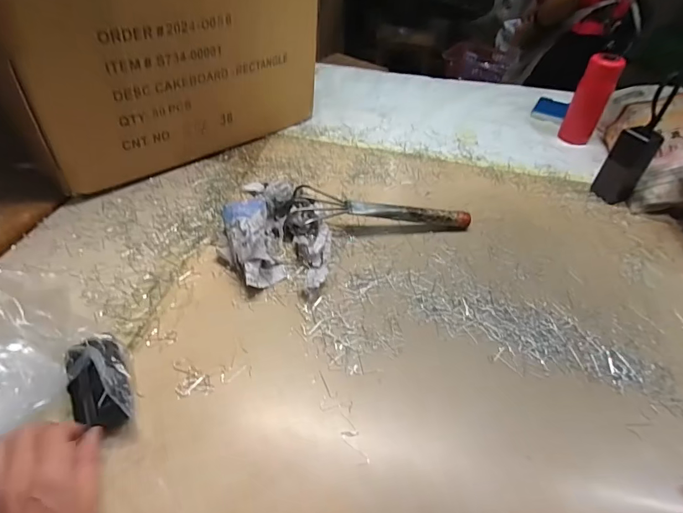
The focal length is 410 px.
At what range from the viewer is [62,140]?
604mm

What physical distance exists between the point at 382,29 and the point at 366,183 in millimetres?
1723

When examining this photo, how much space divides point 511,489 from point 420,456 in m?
0.093

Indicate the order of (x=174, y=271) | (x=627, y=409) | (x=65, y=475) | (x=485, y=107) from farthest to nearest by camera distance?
(x=485, y=107) > (x=174, y=271) > (x=627, y=409) > (x=65, y=475)

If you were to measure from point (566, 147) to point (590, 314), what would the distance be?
1.520 ft

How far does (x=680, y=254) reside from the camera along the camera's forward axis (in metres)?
0.640

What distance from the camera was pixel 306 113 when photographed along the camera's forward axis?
0.919 m

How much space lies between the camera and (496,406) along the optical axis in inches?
18.08

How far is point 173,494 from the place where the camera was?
0.377 meters

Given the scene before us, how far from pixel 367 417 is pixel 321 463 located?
67 millimetres

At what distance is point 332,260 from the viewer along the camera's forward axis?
0.610 metres

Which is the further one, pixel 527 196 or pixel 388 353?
pixel 527 196

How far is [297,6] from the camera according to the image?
747mm

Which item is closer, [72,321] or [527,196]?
[72,321]

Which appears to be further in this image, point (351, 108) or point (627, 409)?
point (351, 108)

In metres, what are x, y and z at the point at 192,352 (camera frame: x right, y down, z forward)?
(-0.175, 0.113, 0.485)

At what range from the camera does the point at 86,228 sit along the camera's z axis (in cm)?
63.0

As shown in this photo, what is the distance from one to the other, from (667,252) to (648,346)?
0.688ft

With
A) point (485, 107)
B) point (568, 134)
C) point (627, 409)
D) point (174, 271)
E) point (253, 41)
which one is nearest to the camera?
point (627, 409)

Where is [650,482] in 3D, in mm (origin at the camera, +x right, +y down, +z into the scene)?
(311, 228, 403)

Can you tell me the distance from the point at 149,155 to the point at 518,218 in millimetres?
641

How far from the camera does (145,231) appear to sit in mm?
635

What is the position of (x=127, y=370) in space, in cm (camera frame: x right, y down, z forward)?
(-22.6, 12.0, 43.6)
